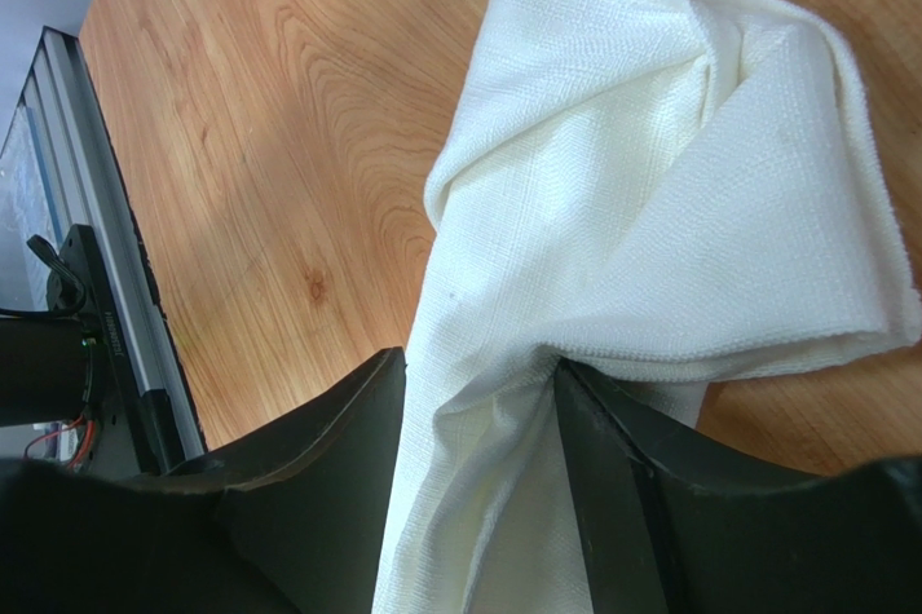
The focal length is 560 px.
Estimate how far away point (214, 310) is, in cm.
28.3
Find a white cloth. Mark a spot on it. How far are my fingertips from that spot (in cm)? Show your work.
Where the fingertips would meet: pixel (485, 366), depth ≈ 14.9 cm
White cloth: pixel (667, 248), depth ≈ 11.7 cm
Ahead = object depth - fingertip depth = 11.7 - 14.9 = -3.2 cm
Right of the fingertips ≈ 3.9 cm
Down from the fingertips ≈ -2.8 cm
Distance = sqrt(ahead^2 + right^2 + down^2) = sqrt((-3.2)^2 + 3.9^2 + (-2.8)^2) = 5.8 cm
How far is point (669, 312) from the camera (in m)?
0.12
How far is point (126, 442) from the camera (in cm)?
31.3
